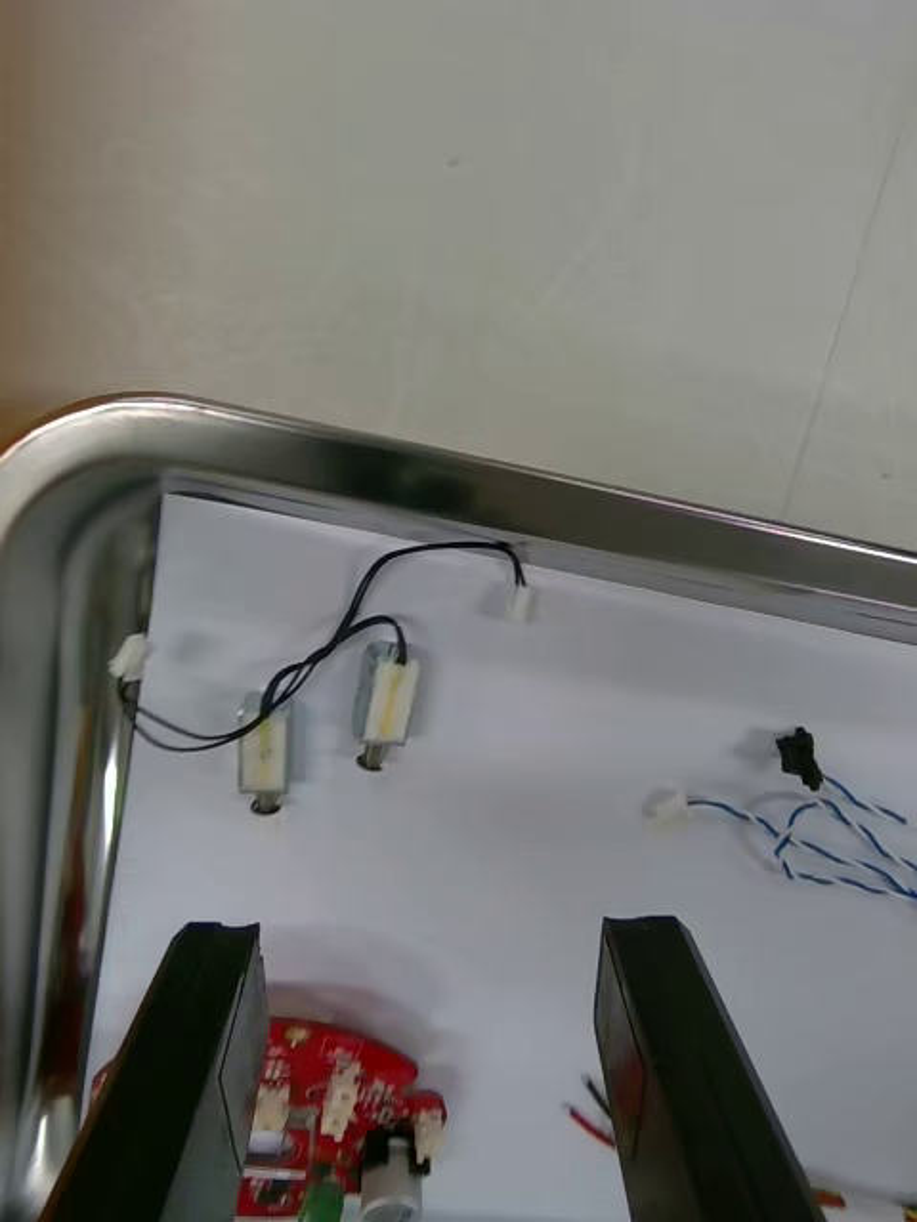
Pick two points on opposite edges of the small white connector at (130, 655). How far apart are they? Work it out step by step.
True span ≈ 1.1 cm
Endpoints: (120, 680), (139, 634)
Span in pixels = sqrt((139 - 120)^2 + (680 - 634)^2) = 50 px
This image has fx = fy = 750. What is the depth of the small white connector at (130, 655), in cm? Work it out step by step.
Distance from the camera = focal length * true span / span in pixels = 750 * 1.1 / 50 = 16.5 cm
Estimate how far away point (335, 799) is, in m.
0.180
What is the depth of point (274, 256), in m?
0.149
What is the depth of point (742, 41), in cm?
14.7
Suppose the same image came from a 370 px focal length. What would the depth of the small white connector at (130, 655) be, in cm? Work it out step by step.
Distance from the camera = focal length * true span / span in pixels = 370 * 1.1 / 50 = 8.1 cm
